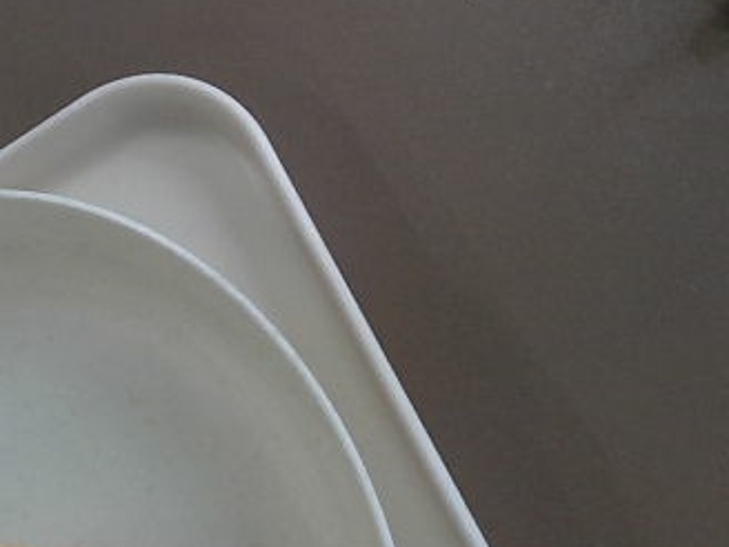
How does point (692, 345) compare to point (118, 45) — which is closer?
point (692, 345)

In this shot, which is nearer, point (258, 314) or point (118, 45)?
point (258, 314)

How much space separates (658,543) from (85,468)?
0.119 metres

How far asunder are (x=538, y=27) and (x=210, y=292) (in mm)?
92

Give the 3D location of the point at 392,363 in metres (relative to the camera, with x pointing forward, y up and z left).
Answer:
(0.222, -0.019, -0.006)

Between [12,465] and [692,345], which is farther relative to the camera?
[12,465]

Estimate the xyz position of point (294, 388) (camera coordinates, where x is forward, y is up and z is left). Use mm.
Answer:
(215, -24, 15)

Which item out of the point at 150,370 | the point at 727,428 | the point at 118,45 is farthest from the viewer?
the point at 118,45

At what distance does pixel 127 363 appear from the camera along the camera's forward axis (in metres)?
0.228

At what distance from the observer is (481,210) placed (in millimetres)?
223

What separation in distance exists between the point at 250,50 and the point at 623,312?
103 mm

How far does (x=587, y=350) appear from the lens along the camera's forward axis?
0.214m

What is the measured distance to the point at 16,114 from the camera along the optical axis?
0.254 metres

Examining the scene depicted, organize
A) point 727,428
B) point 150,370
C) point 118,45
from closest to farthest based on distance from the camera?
1. point 727,428
2. point 150,370
3. point 118,45

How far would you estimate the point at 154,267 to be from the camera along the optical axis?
0.224 meters

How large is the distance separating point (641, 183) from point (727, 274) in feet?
0.079

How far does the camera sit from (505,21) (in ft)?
0.748

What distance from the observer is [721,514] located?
0.670ft

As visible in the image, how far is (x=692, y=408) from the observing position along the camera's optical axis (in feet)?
0.683

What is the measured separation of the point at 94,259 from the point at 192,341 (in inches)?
1.16

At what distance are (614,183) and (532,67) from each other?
0.031m

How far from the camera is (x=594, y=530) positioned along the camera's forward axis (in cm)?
20.9

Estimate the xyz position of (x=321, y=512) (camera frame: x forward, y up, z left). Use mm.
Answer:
(212, -48, 9)
